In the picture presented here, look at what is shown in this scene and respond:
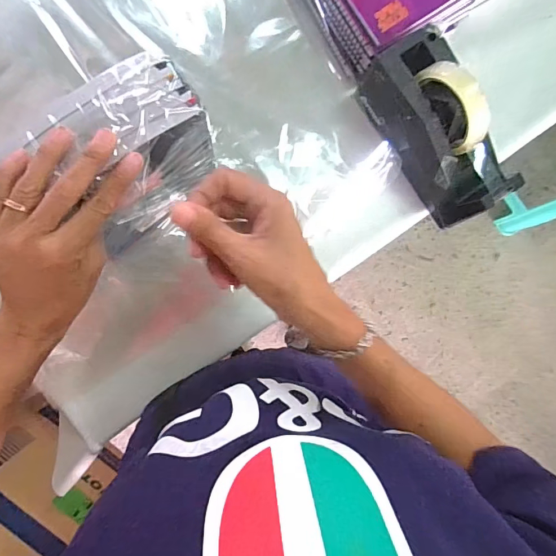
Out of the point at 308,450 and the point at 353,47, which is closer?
the point at 308,450

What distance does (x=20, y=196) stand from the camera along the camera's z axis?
285 mm

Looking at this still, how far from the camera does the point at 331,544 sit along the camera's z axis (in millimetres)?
209

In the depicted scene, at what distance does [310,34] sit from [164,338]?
0.40 m

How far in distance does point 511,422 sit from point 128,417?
1189 mm

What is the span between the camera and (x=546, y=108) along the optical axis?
1.756ft

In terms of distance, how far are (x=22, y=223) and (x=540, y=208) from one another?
1.26m

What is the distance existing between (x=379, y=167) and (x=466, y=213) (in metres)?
0.11

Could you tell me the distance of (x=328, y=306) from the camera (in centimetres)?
29.5

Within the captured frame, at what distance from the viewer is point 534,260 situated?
4.616ft

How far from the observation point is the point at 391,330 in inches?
51.57

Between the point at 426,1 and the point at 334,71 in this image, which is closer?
the point at 426,1

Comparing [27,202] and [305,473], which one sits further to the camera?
[27,202]

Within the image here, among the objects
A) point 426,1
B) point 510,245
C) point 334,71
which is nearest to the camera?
point 426,1

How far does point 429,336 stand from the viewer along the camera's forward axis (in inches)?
51.37

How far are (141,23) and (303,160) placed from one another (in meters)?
0.23

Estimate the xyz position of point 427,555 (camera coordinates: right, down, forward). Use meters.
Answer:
(0.067, 0.125, 0.195)

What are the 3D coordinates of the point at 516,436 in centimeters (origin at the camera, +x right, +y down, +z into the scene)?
(69.3, 46.0, 125.4)

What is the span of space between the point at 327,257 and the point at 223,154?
0.562 ft

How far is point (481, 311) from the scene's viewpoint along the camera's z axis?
1293 millimetres

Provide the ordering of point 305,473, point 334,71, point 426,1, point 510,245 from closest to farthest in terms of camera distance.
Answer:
1. point 305,473
2. point 426,1
3. point 334,71
4. point 510,245

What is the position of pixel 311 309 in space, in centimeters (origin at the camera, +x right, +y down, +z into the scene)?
(2.3, 2.1, 29.0)

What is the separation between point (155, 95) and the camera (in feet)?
1.01
